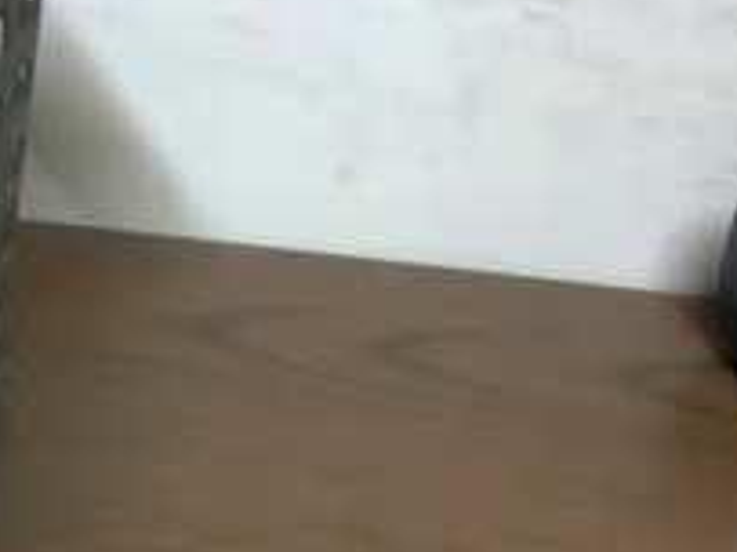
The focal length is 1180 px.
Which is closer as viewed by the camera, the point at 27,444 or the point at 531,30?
the point at 27,444

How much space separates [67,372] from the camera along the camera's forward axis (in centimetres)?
47.9

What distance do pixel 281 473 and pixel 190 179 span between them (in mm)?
222

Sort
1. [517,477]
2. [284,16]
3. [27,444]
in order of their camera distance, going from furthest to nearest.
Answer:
[284,16]
[517,477]
[27,444]

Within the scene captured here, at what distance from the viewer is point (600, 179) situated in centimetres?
62.2

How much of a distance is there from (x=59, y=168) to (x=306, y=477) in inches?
9.94

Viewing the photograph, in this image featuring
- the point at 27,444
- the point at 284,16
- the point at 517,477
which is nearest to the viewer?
the point at 27,444

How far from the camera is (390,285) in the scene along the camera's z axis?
60.6 cm

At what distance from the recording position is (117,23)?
0.58m

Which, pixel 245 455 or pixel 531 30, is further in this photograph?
pixel 531 30

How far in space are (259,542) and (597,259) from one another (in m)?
0.31

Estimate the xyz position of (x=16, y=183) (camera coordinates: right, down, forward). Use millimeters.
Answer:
(-104, -27, 345)

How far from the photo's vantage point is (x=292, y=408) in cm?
48.1

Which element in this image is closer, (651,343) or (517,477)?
(517,477)

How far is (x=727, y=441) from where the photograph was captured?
510mm

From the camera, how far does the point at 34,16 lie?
0.33 metres

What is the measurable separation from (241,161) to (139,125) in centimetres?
5.4

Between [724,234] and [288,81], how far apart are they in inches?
9.46

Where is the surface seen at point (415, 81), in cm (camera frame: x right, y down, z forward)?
(2.1, -9.3, 59.7)

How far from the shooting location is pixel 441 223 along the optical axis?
0.63m

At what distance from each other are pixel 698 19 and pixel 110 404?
13.23 inches

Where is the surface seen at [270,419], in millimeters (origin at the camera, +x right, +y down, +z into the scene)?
(-40, 58, 469)

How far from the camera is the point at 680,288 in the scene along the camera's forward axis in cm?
64.9
